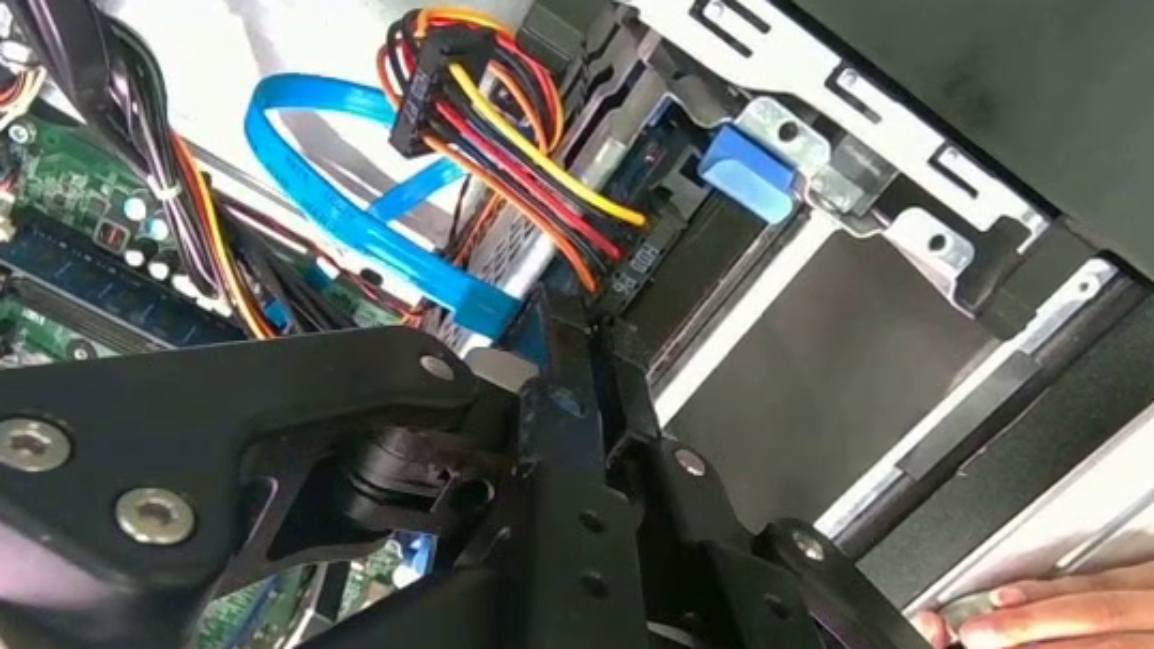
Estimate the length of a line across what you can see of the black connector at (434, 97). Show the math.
True span ≈ 2.5 cm
Edge pixels: (405, 156), (468, 29)
Apparent span = √((468 − 405)² + (156 − 29)²) = 142 px
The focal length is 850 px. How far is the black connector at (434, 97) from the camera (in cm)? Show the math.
Depth = focal length × true span ÷ apparent span = 850 × 2.5 ÷ 142 = 15.0 cm
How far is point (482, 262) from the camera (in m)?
0.222
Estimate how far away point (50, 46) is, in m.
0.178
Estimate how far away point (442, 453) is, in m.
0.112
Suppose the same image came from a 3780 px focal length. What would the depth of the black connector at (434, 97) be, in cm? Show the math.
Depth = focal length × true span ÷ apparent span = 3780 × 2.5 ÷ 142 = 66.5 cm
